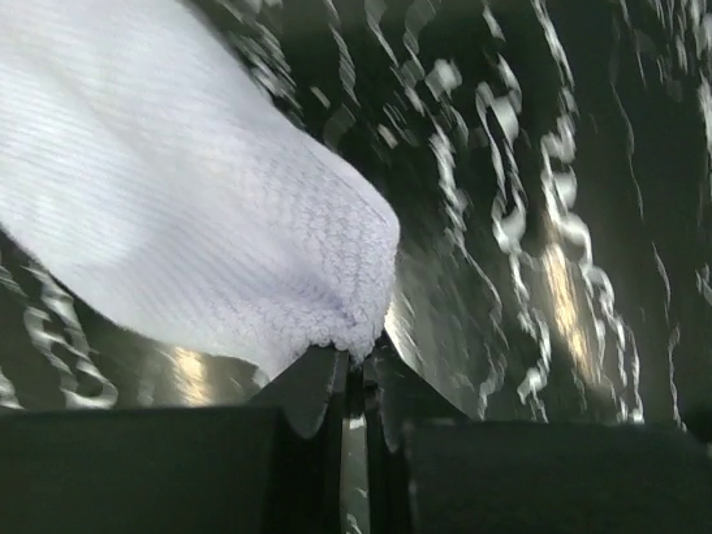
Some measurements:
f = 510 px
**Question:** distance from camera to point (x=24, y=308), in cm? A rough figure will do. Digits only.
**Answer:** 31

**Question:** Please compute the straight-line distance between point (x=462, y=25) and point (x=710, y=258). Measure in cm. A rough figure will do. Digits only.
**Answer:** 24

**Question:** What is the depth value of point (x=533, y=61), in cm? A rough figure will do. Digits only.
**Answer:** 34

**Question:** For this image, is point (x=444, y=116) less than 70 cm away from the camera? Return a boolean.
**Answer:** true

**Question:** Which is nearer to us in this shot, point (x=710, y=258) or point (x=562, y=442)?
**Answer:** point (x=562, y=442)

